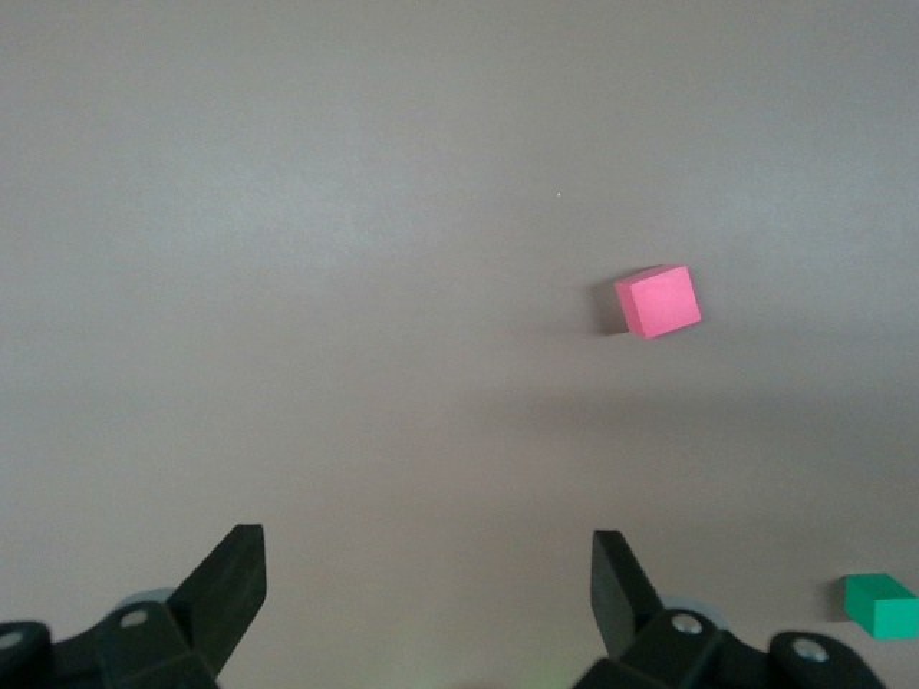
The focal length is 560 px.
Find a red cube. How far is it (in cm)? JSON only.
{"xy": [659, 300], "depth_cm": 56.0}
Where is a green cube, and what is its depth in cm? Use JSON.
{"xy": [879, 605], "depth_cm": 62.4}
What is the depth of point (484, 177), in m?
0.60
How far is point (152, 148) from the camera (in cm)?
60.1
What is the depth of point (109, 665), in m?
0.09
